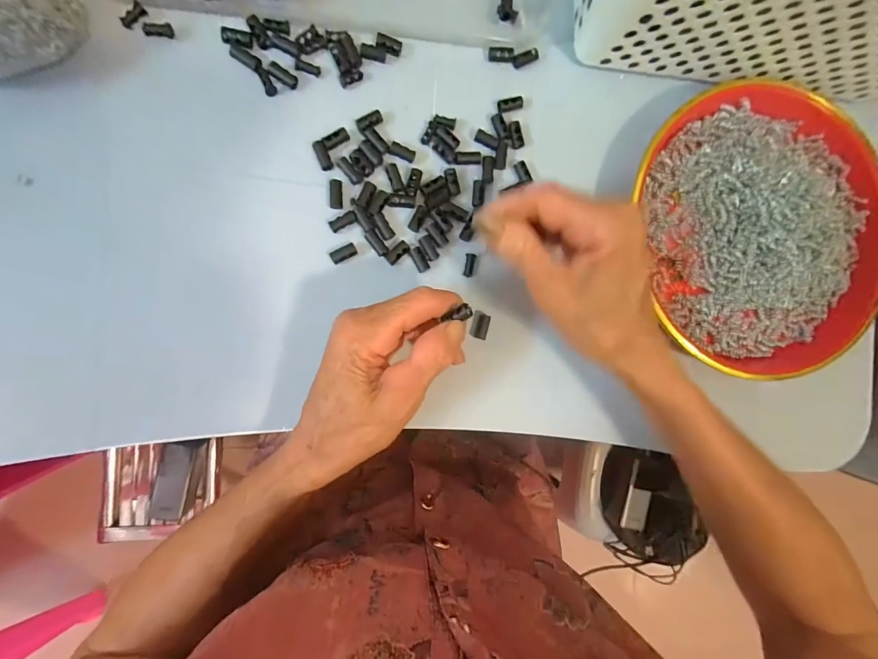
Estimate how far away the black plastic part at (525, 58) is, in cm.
28.5
